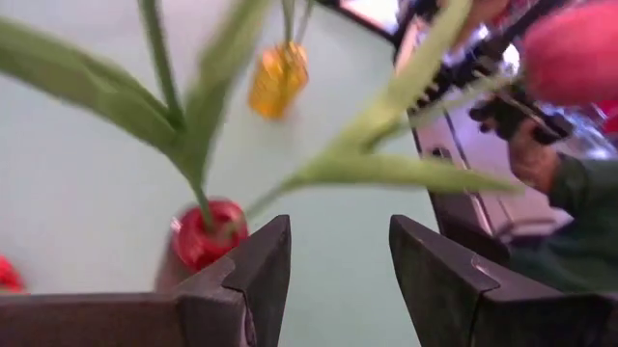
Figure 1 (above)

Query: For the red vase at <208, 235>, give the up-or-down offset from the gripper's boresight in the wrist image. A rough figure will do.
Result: 4 centimetres down
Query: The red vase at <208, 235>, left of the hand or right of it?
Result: Left
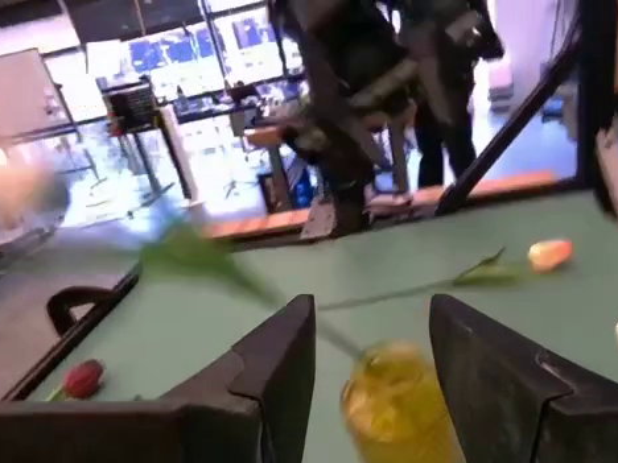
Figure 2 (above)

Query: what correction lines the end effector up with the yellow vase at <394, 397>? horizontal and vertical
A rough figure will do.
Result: 3 centimetres right, then 12 centimetres down
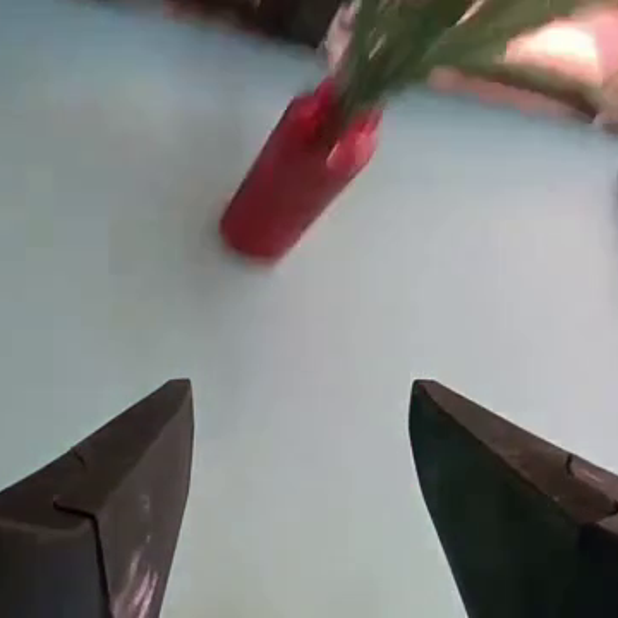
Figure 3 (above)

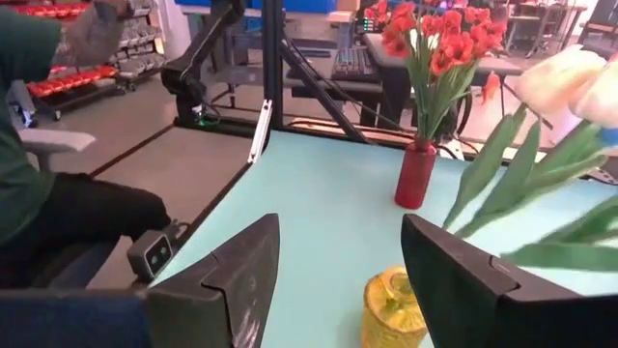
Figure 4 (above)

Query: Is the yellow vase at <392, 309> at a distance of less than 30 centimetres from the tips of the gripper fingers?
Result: Yes
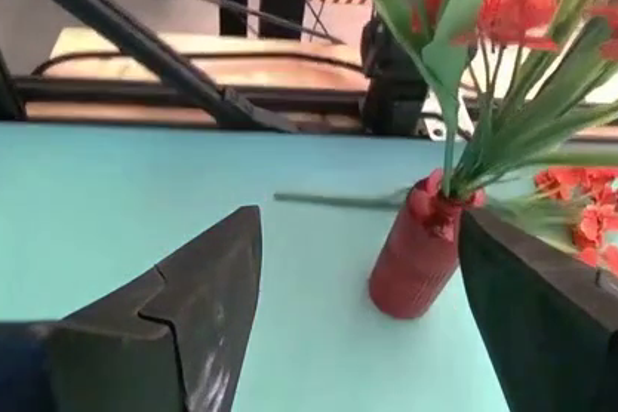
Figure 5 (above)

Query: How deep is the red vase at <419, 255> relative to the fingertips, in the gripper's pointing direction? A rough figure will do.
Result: 17 centimetres
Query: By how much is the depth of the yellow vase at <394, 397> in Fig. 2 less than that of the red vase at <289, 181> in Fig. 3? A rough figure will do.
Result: 4 centimetres
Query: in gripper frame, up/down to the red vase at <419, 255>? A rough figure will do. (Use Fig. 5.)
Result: 12 centimetres down
